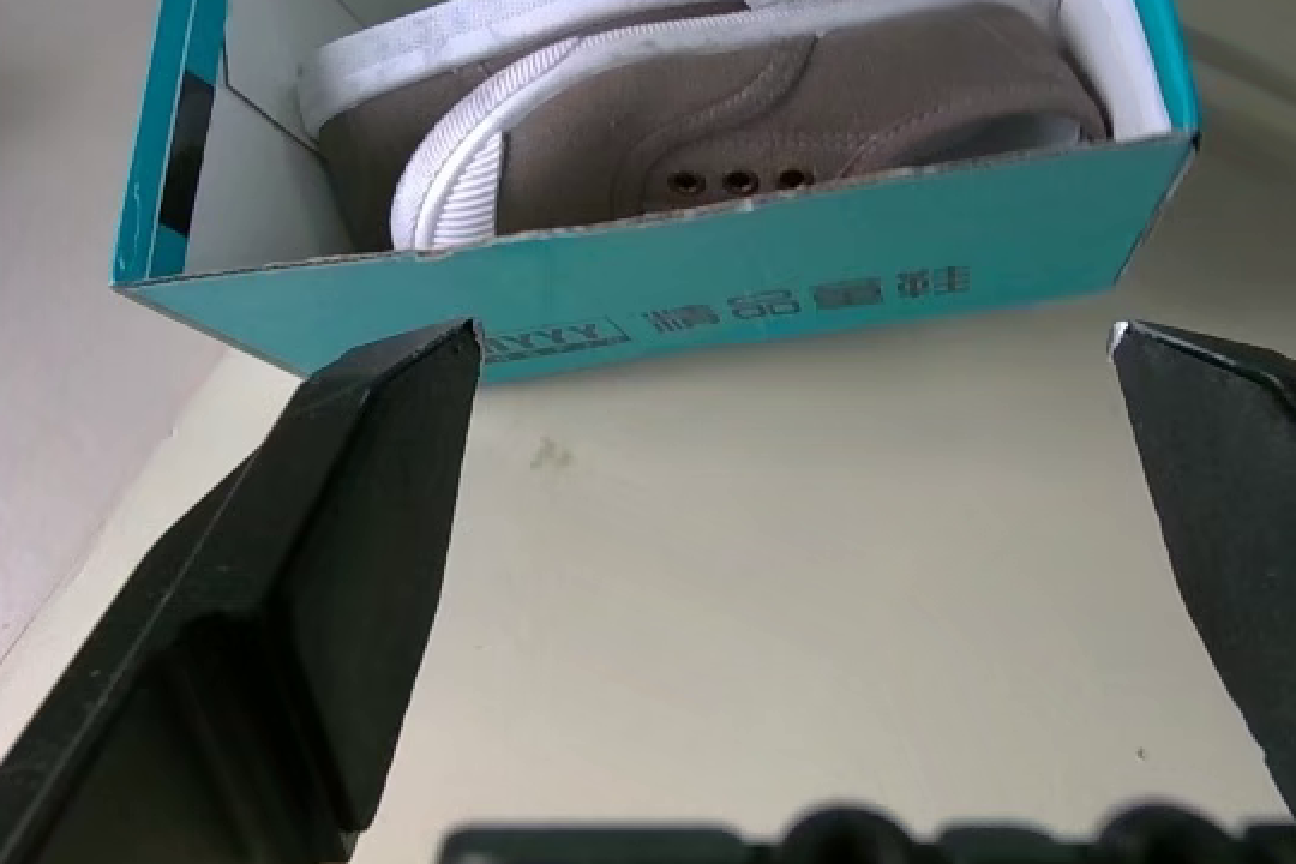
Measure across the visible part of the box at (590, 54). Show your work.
Physical span ≈ 21.7 cm
Endpoints: (152, 54), (1184, 54)
Span in the image = 1184 − 152 = 1032 px
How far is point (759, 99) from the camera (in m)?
0.211
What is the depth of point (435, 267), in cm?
18.0
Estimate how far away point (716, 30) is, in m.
0.211
